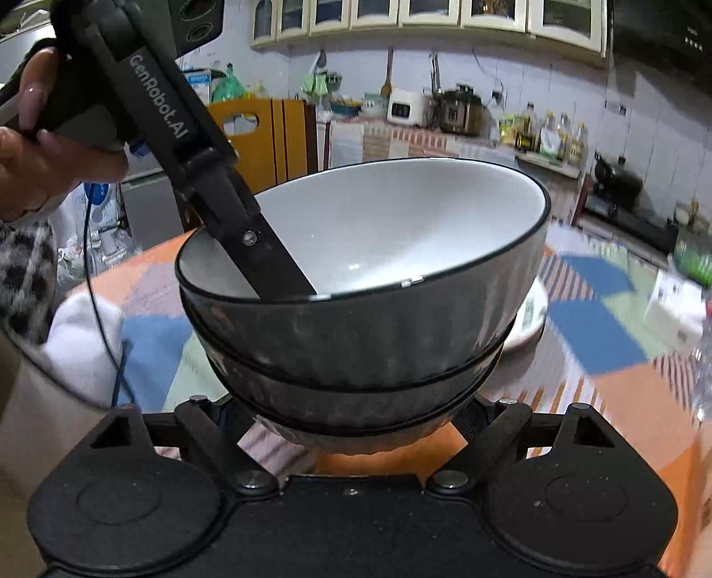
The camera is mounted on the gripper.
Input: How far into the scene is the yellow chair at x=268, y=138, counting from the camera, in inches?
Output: I'd estimate 28.8 in.
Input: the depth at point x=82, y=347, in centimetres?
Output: 20.8 cm from the camera.
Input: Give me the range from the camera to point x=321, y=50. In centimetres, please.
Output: About 186.0 cm from the camera.
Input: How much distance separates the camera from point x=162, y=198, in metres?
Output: The camera is 1.210 m from point x=162, y=198.
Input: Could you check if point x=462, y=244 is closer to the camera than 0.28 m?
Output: yes
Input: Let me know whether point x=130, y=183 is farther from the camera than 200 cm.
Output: no
